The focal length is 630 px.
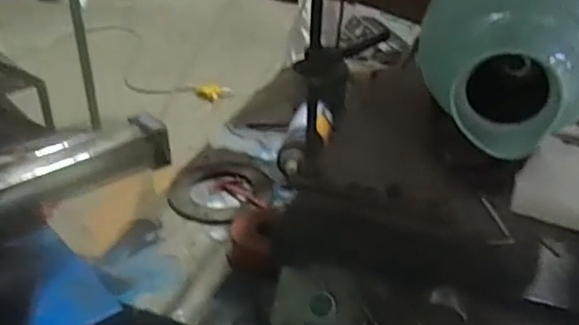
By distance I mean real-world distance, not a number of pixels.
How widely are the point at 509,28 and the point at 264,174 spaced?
1.877 feet

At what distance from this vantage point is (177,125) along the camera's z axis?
233.0 centimetres

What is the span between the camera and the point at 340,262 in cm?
64.4

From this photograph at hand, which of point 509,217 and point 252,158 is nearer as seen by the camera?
point 509,217

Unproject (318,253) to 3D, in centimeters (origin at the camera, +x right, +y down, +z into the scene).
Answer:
(2.9, 9.4, 65.1)

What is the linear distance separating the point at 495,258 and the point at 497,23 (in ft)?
0.74

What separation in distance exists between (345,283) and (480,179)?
172mm

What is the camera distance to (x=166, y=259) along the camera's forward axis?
2.596ft

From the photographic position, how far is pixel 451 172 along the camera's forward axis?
683 mm

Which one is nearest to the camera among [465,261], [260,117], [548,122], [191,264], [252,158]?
[548,122]

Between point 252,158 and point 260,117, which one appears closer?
point 252,158

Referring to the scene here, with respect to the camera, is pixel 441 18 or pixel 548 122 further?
pixel 441 18

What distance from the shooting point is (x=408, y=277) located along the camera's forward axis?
0.62 metres

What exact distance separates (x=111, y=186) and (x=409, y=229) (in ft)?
1.23

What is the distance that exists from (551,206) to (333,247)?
0.20m

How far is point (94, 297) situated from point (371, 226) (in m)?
0.29

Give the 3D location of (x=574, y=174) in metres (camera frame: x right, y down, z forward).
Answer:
(0.253, 0.012, 0.598)

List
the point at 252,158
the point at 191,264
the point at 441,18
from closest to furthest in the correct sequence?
the point at 441,18
the point at 191,264
the point at 252,158

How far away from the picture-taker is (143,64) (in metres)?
2.72

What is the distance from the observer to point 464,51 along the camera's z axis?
46.5 centimetres

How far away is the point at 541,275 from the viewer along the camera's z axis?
567mm

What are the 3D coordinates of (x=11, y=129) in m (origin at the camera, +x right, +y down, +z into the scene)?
(-0.930, -0.112, 2.035)

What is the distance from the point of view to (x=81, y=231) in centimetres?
78.2
